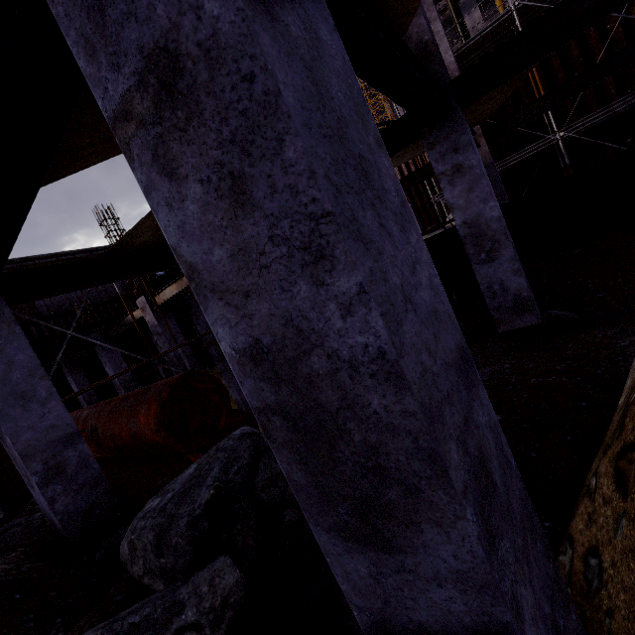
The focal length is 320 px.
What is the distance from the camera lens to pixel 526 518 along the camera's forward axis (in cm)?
121

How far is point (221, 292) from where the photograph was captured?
1.01m

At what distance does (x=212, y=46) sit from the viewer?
2.44ft

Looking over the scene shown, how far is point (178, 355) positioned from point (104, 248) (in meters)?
4.03

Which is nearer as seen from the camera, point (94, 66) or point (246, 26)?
point (246, 26)

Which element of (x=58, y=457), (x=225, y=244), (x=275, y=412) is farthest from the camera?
(x=58, y=457)

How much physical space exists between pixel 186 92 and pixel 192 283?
1.75 ft

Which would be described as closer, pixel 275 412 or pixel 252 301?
pixel 252 301

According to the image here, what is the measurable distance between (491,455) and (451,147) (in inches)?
196

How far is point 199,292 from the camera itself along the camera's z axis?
3.48ft

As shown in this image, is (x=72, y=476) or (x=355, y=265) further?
(x=72, y=476)

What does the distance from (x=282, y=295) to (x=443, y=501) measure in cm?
70

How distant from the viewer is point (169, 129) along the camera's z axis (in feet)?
2.94

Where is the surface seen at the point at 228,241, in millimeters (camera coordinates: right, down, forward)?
(-258, -220, 921)

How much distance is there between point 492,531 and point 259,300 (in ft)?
3.11

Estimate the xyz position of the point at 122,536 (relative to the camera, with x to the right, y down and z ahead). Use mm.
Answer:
(-2306, 2588, 3756)

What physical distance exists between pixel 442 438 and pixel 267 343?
553 mm

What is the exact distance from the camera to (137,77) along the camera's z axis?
89 cm

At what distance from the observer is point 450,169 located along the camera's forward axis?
4.88 m

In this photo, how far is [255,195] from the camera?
0.82 m

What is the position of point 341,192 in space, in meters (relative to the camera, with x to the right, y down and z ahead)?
(0.06, -0.31, 0.78)

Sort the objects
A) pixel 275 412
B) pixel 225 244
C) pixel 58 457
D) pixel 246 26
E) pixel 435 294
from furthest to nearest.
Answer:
pixel 58 457 > pixel 435 294 > pixel 275 412 > pixel 225 244 > pixel 246 26

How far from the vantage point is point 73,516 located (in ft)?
13.0
